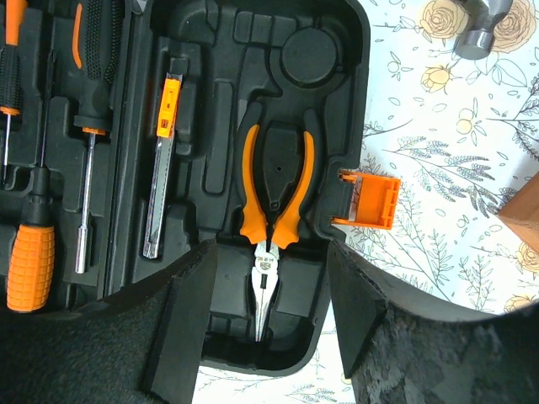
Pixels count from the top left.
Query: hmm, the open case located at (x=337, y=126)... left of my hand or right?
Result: Right.
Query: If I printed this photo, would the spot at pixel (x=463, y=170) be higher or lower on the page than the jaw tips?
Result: Higher.
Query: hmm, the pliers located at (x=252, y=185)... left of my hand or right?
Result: Left.
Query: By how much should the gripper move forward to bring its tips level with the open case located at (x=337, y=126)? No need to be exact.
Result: 9 centimetres.
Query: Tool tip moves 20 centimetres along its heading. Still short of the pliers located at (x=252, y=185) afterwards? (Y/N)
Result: N.
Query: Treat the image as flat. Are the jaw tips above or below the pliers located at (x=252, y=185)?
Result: Below.
